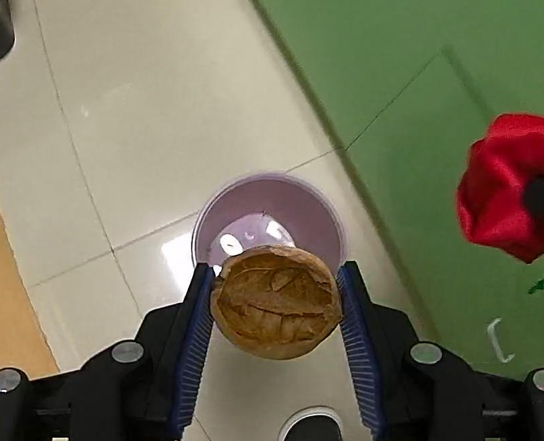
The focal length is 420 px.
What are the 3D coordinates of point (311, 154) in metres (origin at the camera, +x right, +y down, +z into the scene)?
(0.077, -0.127, 0.791)

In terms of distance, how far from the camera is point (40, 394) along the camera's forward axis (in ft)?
0.22

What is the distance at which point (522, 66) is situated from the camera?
0.30 m

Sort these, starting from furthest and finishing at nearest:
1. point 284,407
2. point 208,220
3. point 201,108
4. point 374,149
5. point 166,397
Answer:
1. point 201,108
2. point 284,407
3. point 374,149
4. point 208,220
5. point 166,397

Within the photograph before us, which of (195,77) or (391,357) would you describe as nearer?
(391,357)

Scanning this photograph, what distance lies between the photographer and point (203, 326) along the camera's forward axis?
9.3cm

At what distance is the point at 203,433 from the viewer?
673 mm

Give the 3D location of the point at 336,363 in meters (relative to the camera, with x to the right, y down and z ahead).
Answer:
(0.117, 0.266, 0.727)

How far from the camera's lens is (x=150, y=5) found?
2.611 feet

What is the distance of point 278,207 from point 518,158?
1.719 ft

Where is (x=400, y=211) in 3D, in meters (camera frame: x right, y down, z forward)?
(0.207, -0.012, 0.647)

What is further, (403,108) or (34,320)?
(34,320)

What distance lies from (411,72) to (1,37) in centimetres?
82.4

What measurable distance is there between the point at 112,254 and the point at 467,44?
0.64m

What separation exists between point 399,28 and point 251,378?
0.60 meters

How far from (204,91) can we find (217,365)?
1.706ft

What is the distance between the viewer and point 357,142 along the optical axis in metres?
0.67

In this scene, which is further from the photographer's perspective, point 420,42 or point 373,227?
point 373,227

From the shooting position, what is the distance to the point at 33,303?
666 mm

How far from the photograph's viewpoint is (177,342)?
3.13 inches

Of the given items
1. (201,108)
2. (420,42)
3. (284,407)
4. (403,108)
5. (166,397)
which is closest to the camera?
(166,397)

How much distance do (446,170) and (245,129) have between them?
417 mm

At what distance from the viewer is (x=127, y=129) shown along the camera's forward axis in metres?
0.74
